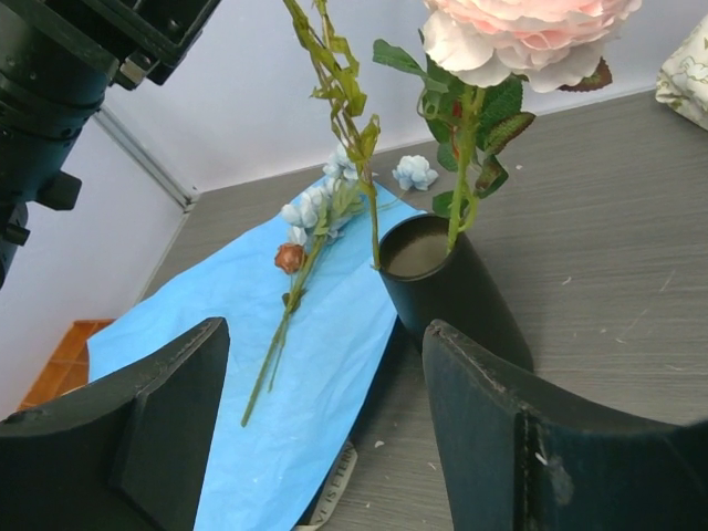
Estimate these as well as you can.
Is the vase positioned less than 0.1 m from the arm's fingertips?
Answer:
nope
